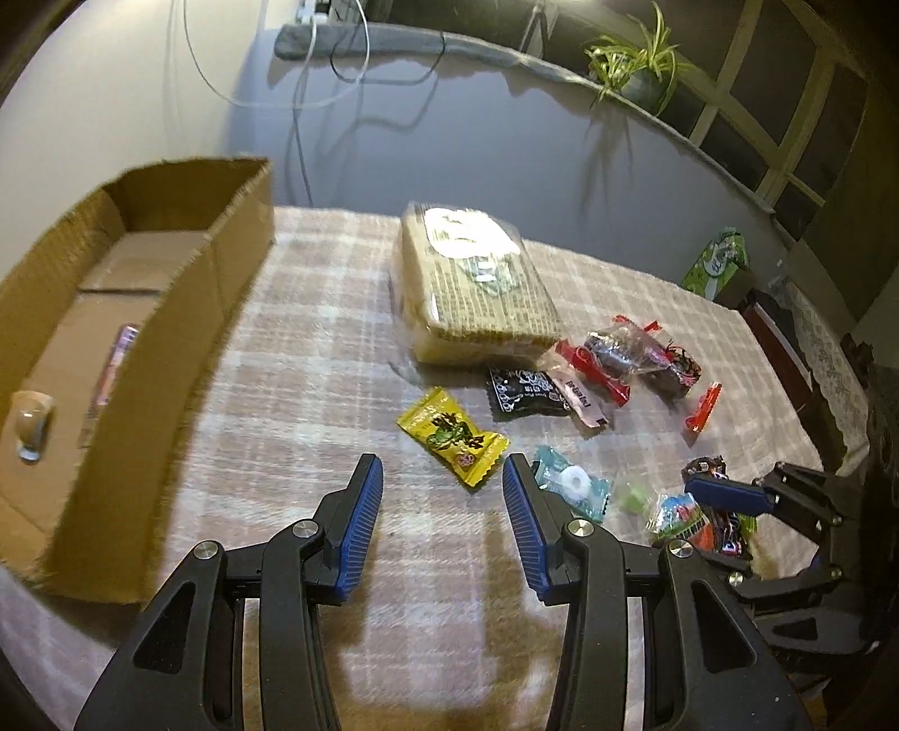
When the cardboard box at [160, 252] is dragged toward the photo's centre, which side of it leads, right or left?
Right

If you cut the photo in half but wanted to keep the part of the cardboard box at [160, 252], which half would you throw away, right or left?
Right

